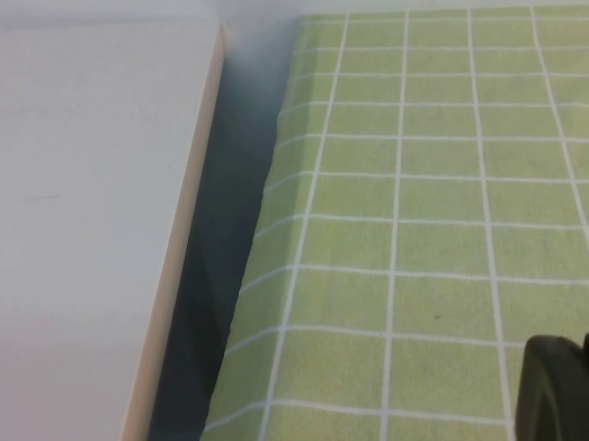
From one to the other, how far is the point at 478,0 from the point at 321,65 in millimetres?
148

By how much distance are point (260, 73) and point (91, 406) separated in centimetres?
37.6

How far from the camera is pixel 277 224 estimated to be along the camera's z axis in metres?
0.373

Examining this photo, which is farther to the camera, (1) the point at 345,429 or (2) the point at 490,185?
(2) the point at 490,185

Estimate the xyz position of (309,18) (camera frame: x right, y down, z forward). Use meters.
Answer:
(0.012, -0.166, 0.558)

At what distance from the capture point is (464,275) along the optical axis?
33.0 cm

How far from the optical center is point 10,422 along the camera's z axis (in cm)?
29.1

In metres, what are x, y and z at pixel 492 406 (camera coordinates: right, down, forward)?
(0.080, 0.075, 0.275)

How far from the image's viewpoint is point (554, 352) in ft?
0.333

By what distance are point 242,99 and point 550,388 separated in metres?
0.549

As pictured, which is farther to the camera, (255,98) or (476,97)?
(255,98)

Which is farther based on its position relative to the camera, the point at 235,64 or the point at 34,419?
the point at 235,64

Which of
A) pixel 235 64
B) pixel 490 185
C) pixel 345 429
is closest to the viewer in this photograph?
pixel 345 429

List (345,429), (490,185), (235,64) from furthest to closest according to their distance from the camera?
(235,64) → (490,185) → (345,429)

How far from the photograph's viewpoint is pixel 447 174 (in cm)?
39.0

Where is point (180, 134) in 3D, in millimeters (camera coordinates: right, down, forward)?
(-75, -57, 450)

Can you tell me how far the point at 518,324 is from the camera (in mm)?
305

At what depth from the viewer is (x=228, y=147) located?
2.151ft

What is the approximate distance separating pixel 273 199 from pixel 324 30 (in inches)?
8.02

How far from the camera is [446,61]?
1.605 feet

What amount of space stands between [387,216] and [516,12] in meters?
0.266

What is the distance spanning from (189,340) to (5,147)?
1.474ft

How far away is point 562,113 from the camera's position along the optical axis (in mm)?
428
